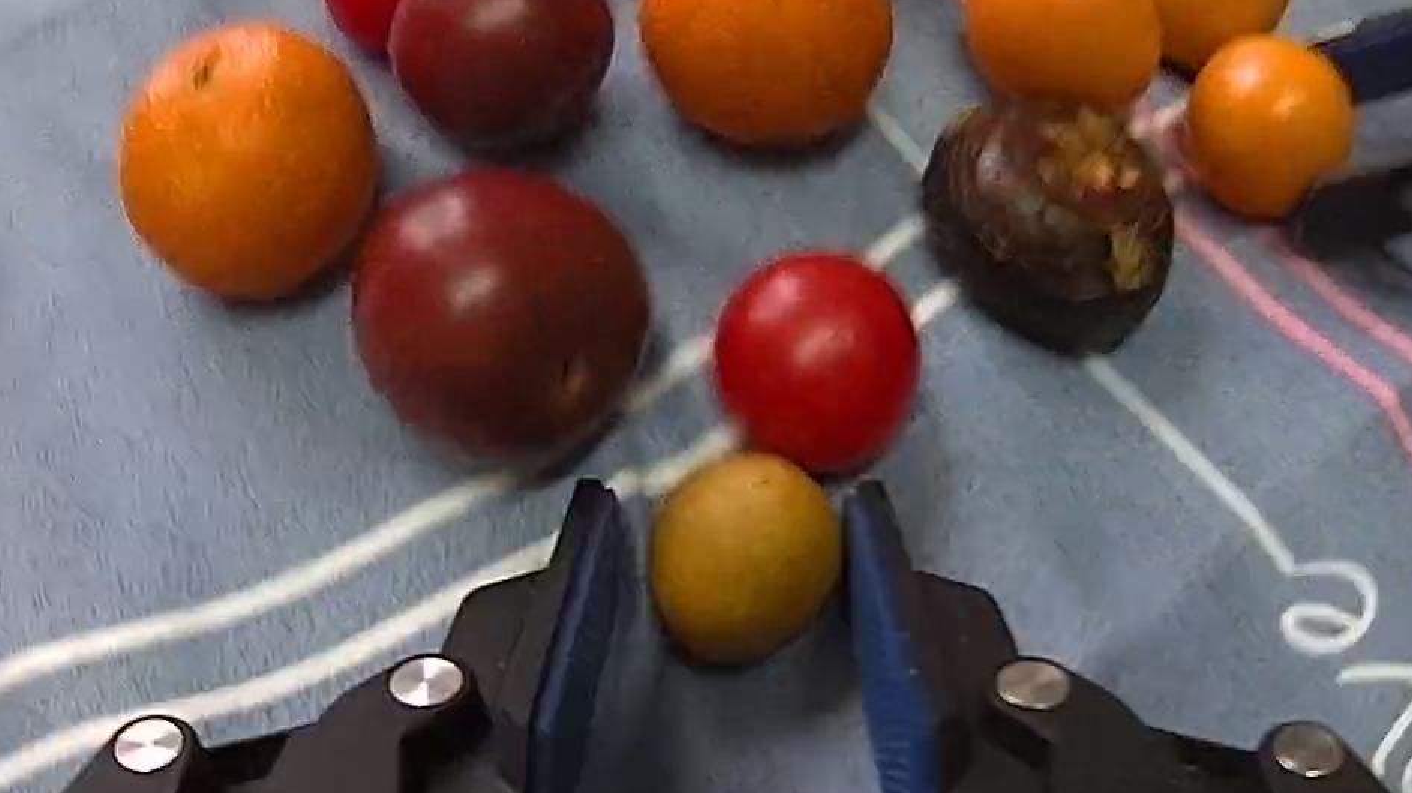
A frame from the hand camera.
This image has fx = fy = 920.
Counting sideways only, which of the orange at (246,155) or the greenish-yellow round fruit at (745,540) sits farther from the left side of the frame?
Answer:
the greenish-yellow round fruit
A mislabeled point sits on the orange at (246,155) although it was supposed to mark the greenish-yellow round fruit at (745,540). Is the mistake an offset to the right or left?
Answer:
left
